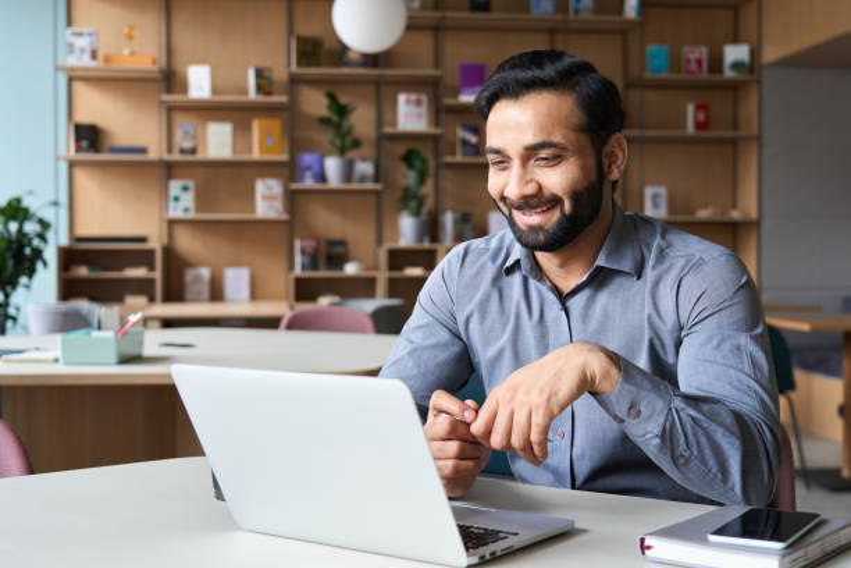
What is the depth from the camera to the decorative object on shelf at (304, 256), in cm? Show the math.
Opposite edges: (306, 237), (306, 271)
Actual size parallel to the image plane ≈ 22.7 cm
Size in pixels = 271 − 237 = 34 px
Focal length ≈ 950 px
Distance = focal length × actual size ÷ size in pixels = 950 × 22.7 ÷ 34 = 634.3 cm
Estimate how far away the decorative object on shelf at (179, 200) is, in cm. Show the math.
Opposite edges: (181, 179), (181, 216)
Actual size parallel to the image plane ≈ 25.1 cm
Size in pixels = 216 − 179 = 37 px
Distance = focal length × actual size ÷ size in pixels = 950 × 25.1 ÷ 37 = 644.5 cm
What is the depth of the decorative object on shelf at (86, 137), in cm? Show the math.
Opposite edges: (86, 123), (86, 153)
Actual size parallel to the image plane ≈ 19.5 cm
Size in pixels = 153 − 123 = 30 px
Distance = focal length × actual size ÷ size in pixels = 950 × 19.5 ÷ 30 = 617.5 cm
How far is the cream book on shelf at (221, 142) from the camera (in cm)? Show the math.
Opposite edges: (219, 121), (219, 158)
Actual size parallel to the image plane ≈ 24.3 cm
Size in pixels = 158 − 121 = 37 px
Distance = focal length × actual size ÷ size in pixels = 950 × 24.3 ÷ 37 = 623.9 cm
